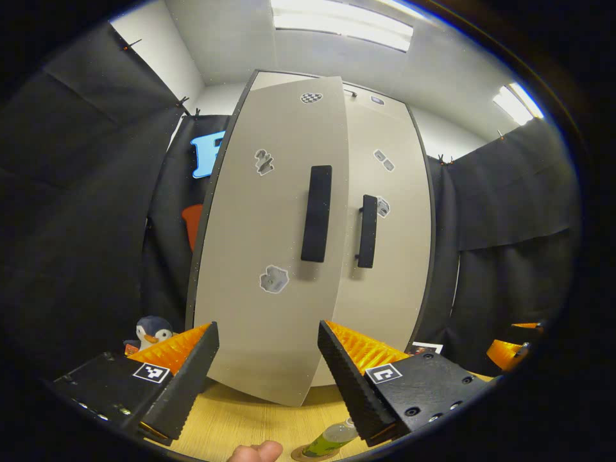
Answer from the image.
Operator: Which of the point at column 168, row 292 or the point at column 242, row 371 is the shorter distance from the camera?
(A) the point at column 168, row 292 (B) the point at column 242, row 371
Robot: B
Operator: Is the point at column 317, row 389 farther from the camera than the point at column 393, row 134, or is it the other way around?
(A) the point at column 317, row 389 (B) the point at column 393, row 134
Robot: B
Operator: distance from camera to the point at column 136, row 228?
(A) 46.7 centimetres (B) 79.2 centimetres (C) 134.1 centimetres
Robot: B
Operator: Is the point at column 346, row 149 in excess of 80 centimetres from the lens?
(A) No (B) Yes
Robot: A
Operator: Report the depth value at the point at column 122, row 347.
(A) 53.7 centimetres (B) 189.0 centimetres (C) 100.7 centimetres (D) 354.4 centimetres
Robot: A
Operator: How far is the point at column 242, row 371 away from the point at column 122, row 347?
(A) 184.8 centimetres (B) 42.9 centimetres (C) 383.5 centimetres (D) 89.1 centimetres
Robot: D
